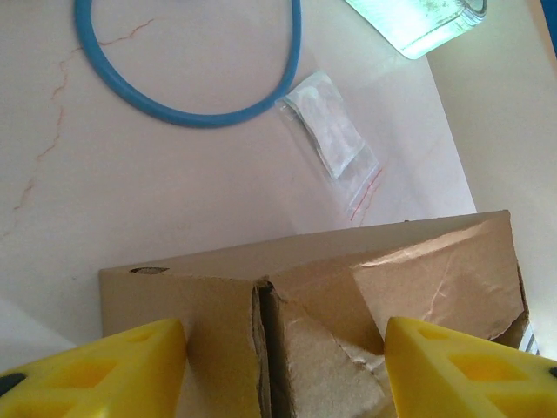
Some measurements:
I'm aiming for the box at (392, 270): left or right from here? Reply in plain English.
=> Pretty sure it's right.
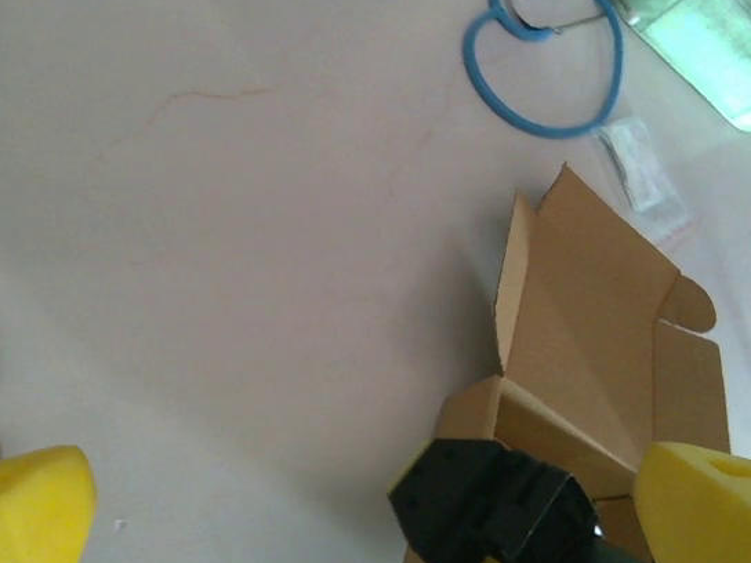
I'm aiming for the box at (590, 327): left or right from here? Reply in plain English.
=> Pretty sure it's right.
